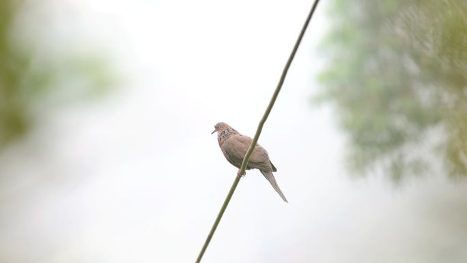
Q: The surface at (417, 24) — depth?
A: 917 millimeters
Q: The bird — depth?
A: 1870 millimeters
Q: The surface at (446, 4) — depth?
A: 895 millimeters
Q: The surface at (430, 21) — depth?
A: 909 millimeters
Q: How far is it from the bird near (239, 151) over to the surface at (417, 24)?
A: 994 millimeters
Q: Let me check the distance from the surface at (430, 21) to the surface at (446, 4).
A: 28 millimeters
